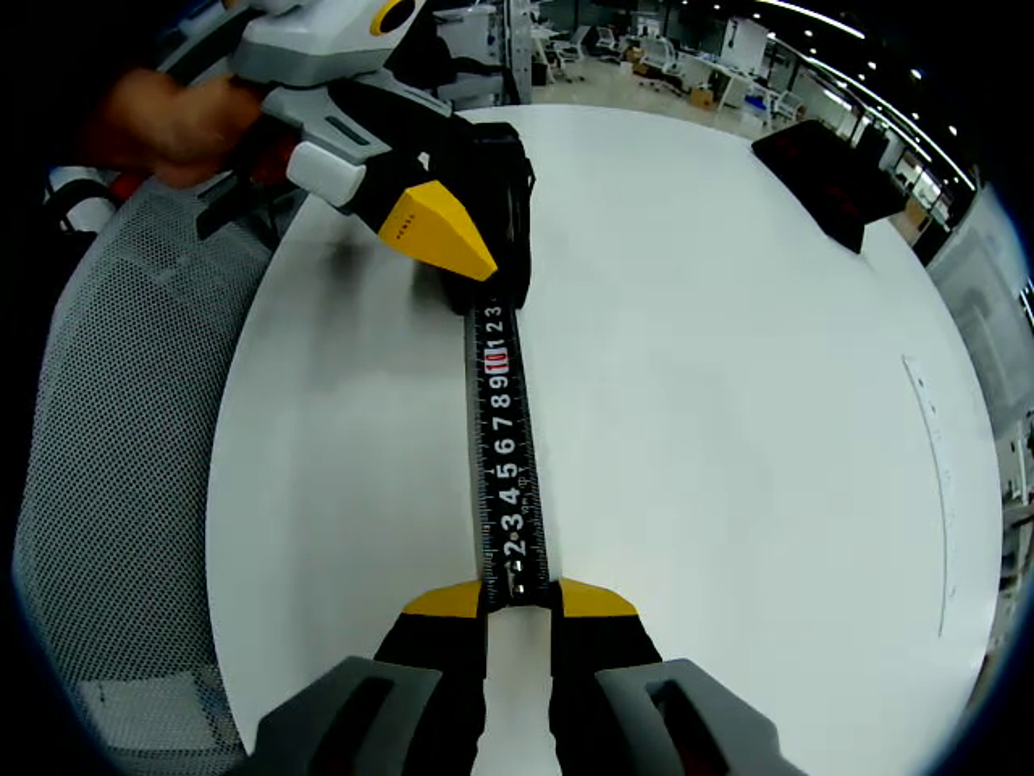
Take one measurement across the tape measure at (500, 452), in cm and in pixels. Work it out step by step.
Actual size ≈ 2.2 cm
Edge pixels: (474, 455), (534, 449)
Apparent size = √((534 − 474)² + (455 − 449)²) = 60 px
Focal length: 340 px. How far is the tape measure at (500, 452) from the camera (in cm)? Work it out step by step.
Depth = focal length × actual size ÷ apparent size = 340 × 2.2 ÷ 60 = 12.5 cm
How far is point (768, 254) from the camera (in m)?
0.20
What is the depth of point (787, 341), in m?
0.17
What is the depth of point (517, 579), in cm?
10.6
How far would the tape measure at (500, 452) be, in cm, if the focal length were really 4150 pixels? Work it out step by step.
Depth = focal length × actual size ÷ apparent size = 4150 × 2.2 ÷ 60 = 152.2 cm
